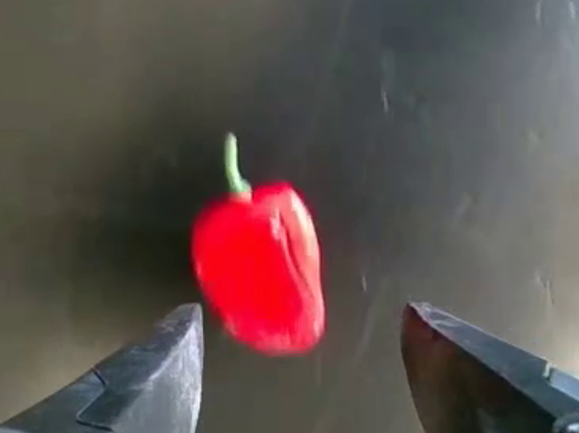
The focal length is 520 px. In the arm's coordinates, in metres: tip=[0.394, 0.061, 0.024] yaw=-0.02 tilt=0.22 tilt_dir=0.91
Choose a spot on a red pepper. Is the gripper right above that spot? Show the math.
Red pepper: pixel (260, 265)
Spot straight below the gripper: (304, 313)
Offset right in the image ≈ -0.010 m
Offset up in the image ≈ 0.012 m
Image right, in the arm's axes = (cos(yaw), sin(yaw)) = (cos(-0.02), sin(-0.02)) = (1.000, -0.020)
Image up, in the arm's axes = (-sin(yaw), cos(yaw)) = (0.020, 1.000)
Move = offset right × image right + offset up × image up = -0.010 × (1.000, -0.020) + 0.012 × (0.020, 1.000) = (-0.010, 0.012) m
Goal = tip + move = (0.394, 0.061) + (-0.010, 0.012) = (0.384, 0.073) m
Length of the move = √((-0.010)² + 0.012²) = 0.016 m
Lined up (within 0.02 m)? 0.016 < 0.02, so yes
